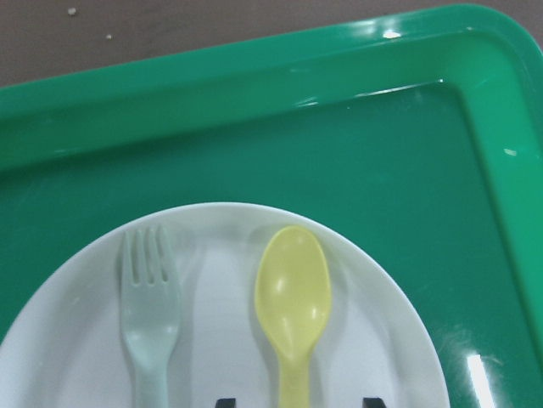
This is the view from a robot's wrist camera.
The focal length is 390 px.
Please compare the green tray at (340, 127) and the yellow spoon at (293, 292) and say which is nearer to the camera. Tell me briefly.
It looks like the yellow spoon is nearer.

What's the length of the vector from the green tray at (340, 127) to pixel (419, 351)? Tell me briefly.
Best guess: 110 mm.

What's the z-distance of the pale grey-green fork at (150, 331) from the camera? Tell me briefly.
Estimated at 168 mm.

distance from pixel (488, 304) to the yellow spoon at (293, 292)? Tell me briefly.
It comes to 97 mm.

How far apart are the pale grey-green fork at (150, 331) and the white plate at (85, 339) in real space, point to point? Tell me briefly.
That's roughly 30 mm.

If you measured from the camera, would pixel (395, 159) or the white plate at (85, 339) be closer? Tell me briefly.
The white plate at (85, 339) is closer.

